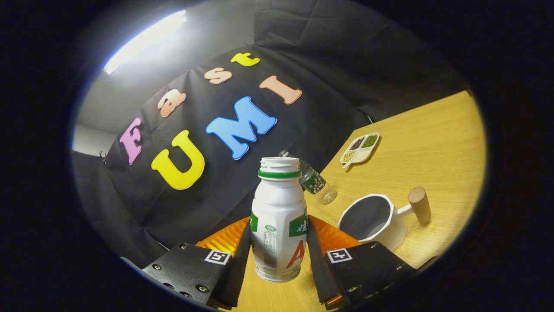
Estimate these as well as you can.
Looking at the point at (195, 186) and the point at (264, 137), what sits nearer the lens is the point at (195, 186).
Relative to the camera, the point at (286, 71) sits at a depth of 89.1 cm.
The actual distance between the point at (235, 255) and the point at (206, 200) is close to 67.1 cm.
Relative to the camera, the point at (206, 200) sits at a depth of 62.1 cm.
The vector from the point at (353, 174) to the point at (195, 186) has a length of 70.2 cm.
